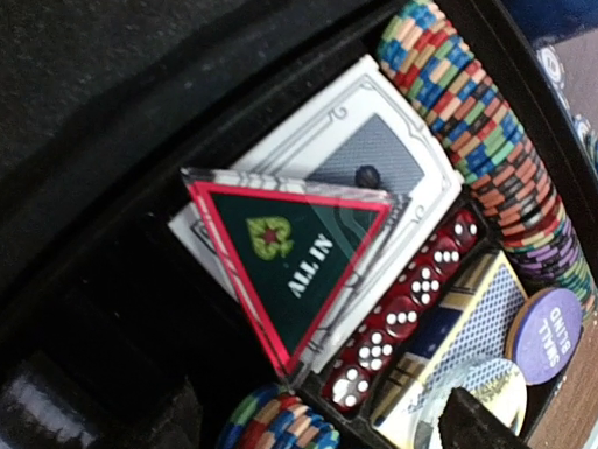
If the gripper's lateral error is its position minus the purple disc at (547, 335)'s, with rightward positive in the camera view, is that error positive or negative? negative
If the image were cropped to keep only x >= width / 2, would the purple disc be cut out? no
